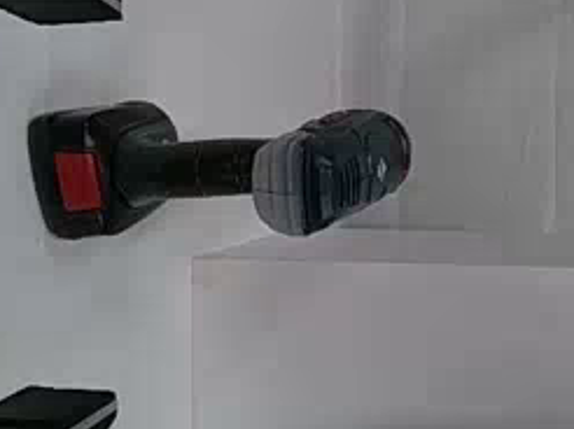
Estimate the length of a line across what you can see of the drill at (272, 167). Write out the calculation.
Real size ≈ 18.8 cm
Opposite edges: (34, 172), (409, 165)
Size in pixels = √((409 - 34)² + (172 - 165)²) = 375 px
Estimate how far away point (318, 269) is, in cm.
38.2
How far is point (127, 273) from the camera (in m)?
0.323
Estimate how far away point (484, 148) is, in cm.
93.0
